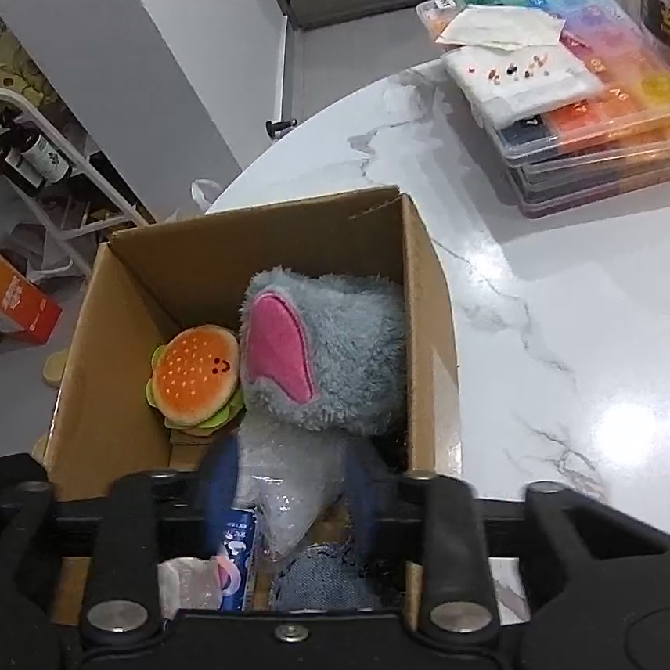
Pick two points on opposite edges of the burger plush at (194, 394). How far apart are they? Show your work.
Actual size ≈ 5.8 cm
Endpoints: (190, 328), (197, 435)
Size in the image = √((197 - 190)² + (435 - 328)²) = 107 px
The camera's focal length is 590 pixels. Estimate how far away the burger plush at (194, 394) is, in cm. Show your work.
Distance = focal length · actual size / size in the image = 590 · 5.8 / 107 = 32.0 cm
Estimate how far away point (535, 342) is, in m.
0.29
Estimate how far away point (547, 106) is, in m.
0.28
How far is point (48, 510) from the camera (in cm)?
8.2
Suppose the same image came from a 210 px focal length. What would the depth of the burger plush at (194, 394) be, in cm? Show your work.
Distance = focal length · actual size / size in the image = 210 · 5.8 / 107 = 11.4 cm
